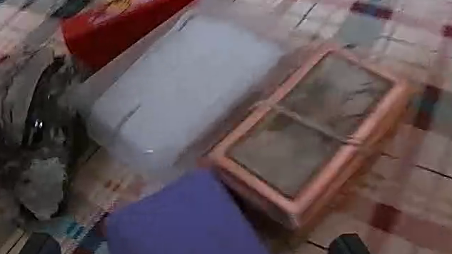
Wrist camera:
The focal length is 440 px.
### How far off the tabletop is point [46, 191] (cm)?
Its height is 2.0 cm.

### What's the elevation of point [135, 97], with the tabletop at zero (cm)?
It's 2.4 cm up.

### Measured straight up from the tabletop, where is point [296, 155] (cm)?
Its height is 1.7 cm.

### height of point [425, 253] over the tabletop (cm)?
It's 0.0 cm up.

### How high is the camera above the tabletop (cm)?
It's 12.9 cm up.

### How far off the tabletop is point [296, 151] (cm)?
Its height is 1.8 cm.

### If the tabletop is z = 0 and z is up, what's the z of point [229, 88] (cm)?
It's 2.1 cm up.

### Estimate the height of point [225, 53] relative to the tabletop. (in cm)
It's 2.2 cm up.

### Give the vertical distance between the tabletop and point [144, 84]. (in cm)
Its height is 2.4 cm.

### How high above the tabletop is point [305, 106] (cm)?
Its height is 1.8 cm.

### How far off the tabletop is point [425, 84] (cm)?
It's 0.0 cm up.

